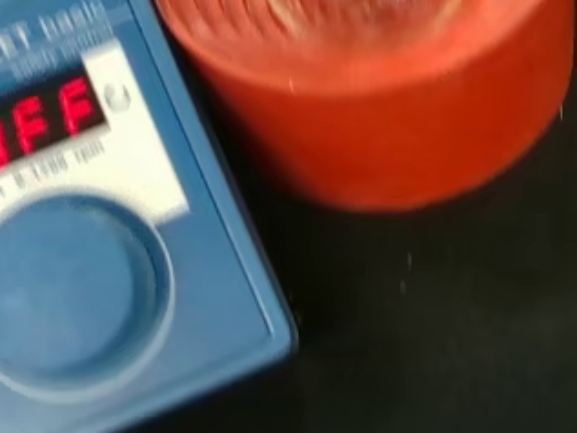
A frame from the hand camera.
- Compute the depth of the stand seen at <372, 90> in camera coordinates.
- 216 mm
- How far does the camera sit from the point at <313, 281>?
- 250 mm
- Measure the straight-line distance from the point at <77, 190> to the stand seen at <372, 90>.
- 62 mm
